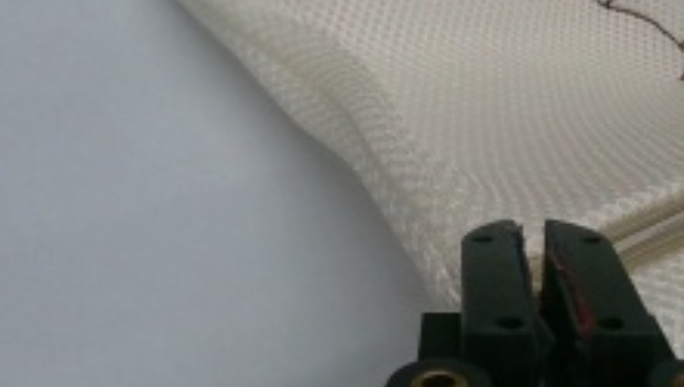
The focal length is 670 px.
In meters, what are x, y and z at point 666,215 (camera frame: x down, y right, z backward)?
(0.006, 0.092, -0.179)

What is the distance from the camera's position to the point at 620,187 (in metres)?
0.186

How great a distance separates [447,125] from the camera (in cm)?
21.8

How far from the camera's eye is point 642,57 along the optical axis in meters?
0.250

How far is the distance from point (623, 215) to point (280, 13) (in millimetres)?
126

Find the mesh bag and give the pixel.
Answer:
(506,29)

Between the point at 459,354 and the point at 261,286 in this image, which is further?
the point at 261,286

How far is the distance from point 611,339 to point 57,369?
14.3 cm

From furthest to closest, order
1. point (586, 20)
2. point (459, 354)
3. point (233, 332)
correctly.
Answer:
point (586, 20) → point (233, 332) → point (459, 354)

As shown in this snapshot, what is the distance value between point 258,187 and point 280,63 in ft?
0.130

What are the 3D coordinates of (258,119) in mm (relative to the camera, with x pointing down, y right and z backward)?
(-25, -27, -239)

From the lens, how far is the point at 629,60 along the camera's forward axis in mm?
249

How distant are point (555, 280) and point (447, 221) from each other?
3.05 inches

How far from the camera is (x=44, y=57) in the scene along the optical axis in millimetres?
250

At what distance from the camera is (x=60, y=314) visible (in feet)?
0.603

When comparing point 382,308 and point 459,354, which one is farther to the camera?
point 382,308

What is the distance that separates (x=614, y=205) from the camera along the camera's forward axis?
178mm

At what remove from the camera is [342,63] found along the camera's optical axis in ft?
0.699
